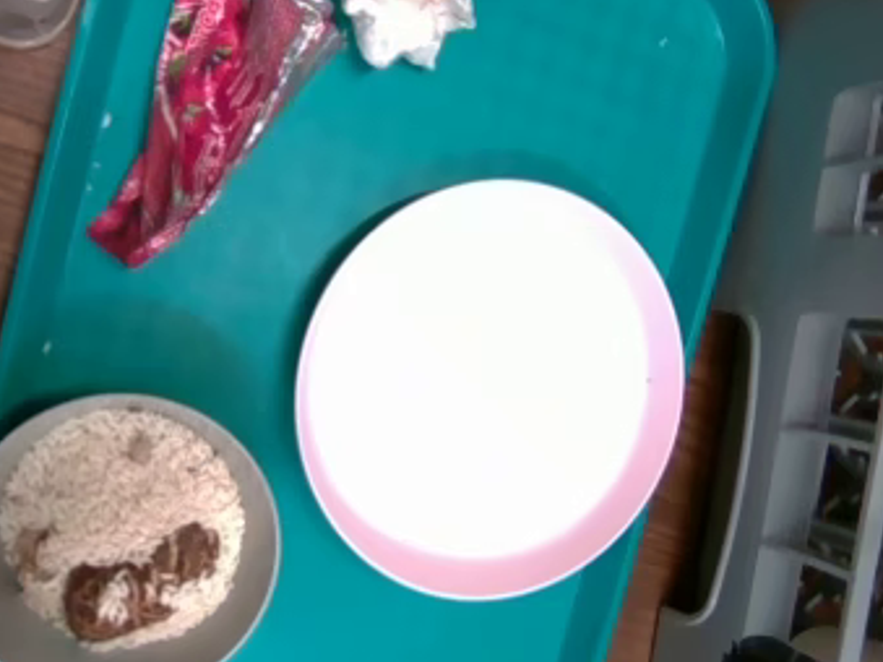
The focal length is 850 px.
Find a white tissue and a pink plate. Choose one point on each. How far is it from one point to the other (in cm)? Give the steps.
White tissue: at (405, 1), depth ≈ 33.6 cm
Pink plate: at (490, 366), depth ≈ 38.7 cm
Offset in the image plane ≈ 15.2 cm
Depth offset = 38.7 - 33.6 = 5.1 cm
Total distance = √(offset in the image plane² + depth offset²) = √(15.2² + 5.1²) = 16.0 cm
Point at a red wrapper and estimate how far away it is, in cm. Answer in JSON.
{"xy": [248, 29], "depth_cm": 32.9}
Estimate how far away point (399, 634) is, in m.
0.397
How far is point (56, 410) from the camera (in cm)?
32.9
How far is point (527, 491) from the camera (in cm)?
40.0
